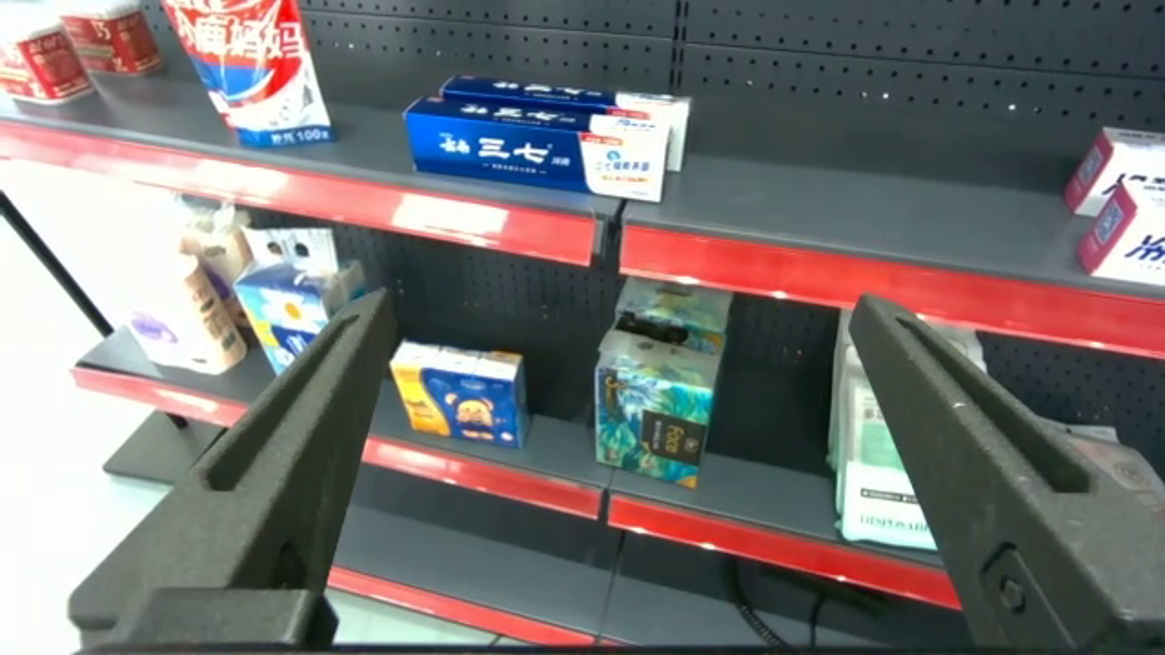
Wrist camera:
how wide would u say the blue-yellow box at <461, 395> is 16.2 cm.
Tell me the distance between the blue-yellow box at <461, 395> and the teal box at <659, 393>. 25.0 cm.
